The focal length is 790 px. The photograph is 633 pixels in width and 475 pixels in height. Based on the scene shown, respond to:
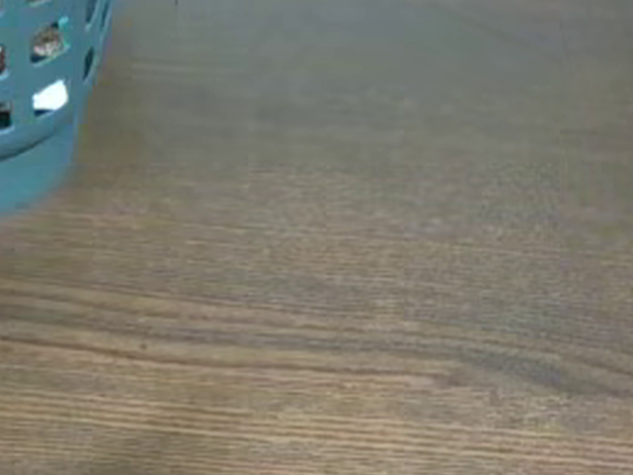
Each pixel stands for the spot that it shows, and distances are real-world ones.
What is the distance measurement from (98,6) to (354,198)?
13.0 cm

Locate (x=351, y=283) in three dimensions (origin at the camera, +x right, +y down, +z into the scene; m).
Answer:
(0.013, 0.018, 0.306)

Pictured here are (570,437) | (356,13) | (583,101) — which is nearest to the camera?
(570,437)

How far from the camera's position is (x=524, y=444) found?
265 mm

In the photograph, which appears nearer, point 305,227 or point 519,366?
point 519,366

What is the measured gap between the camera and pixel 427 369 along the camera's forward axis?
0.923 feet

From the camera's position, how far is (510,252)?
1.086 feet

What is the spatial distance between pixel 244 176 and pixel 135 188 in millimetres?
47

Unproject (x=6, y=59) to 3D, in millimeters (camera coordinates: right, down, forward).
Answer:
(-100, -57, 249)

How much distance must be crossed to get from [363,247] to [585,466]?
115 millimetres

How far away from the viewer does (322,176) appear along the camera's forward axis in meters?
0.35

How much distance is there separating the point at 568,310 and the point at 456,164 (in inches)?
3.53

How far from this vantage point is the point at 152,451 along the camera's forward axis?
241 mm

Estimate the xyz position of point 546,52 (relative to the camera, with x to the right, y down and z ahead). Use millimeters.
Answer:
(124, -100, 451)

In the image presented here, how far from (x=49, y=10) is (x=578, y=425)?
222 mm

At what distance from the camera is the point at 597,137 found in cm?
39.9

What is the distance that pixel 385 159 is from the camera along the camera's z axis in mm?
364

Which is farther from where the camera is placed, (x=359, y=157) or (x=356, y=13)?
(x=356, y=13)

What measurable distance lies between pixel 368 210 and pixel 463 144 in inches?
2.79

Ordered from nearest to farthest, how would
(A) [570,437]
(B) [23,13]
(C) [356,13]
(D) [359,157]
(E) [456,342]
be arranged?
(B) [23,13] < (A) [570,437] < (E) [456,342] < (D) [359,157] < (C) [356,13]

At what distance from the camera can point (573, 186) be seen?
368 millimetres

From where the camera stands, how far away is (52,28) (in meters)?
0.27

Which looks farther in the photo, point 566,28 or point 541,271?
point 566,28
